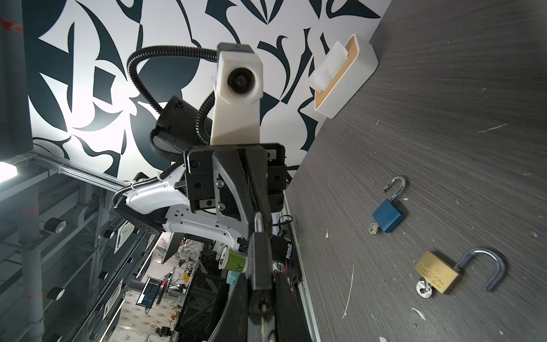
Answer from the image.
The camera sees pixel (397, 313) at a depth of 23.9 centimetres.
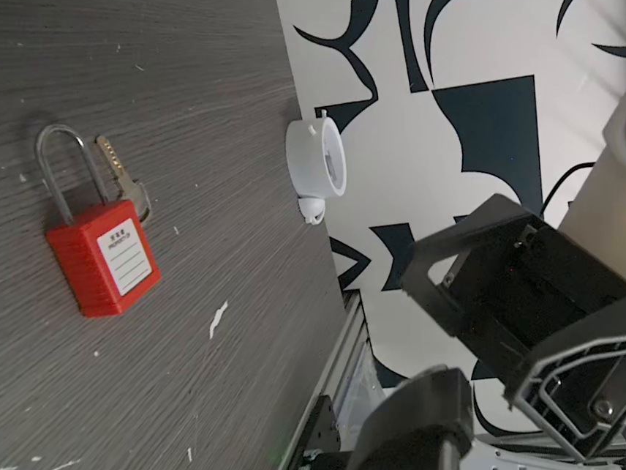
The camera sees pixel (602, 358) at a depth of 15.5 centimetres.
